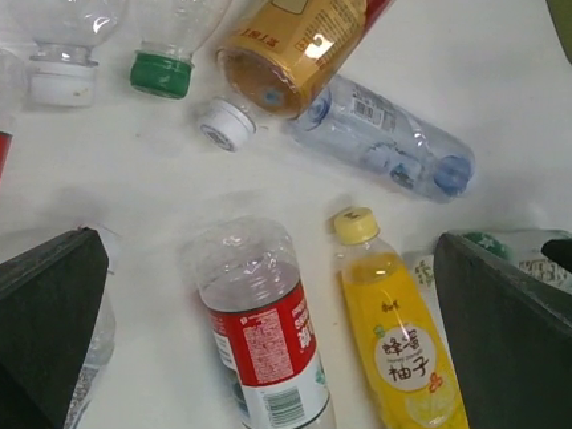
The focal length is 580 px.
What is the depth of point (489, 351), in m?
0.109
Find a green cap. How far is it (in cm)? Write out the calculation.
Position in the image: (158, 76)
Edges: (131, 69), (189, 82)
Span in the image = sqrt((189 - 131)^2 + (82 - 69)^2) = 59 px
Physical span: about 3.1 cm
Distance from the camera = focal length * physical span / span in the image = 580 * 3.1 / 59 = 30.5 cm
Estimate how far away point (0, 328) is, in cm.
9.7
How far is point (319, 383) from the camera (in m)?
0.371
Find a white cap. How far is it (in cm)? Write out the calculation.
Position in the image: (228, 126)
Edges: (207, 110), (245, 141)
Span in the image = sqrt((245 - 207)^2 + (141 - 110)^2) = 49 px
Physical span: about 2.8 cm
Distance from the camera = focal length * physical span / span in the image = 580 * 2.8 / 49 = 33.1 cm
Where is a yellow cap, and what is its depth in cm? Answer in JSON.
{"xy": [357, 226], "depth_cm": 41.7}
